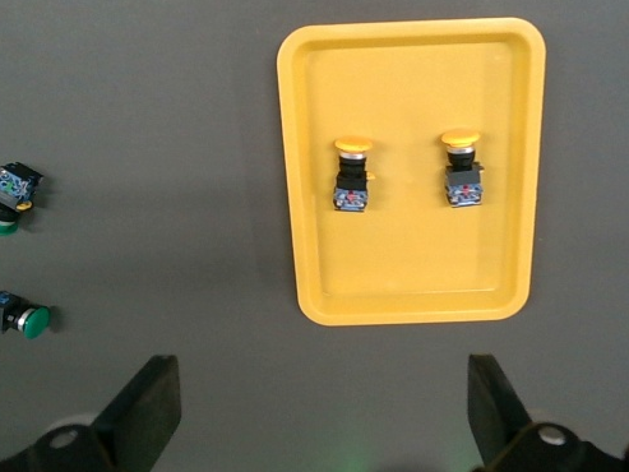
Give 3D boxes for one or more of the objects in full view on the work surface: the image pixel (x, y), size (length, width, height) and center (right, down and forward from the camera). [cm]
yellow tray: [411, 257]; [33.2, 26.3, 3.1]; [10.5, -5.8, 53.4] cm

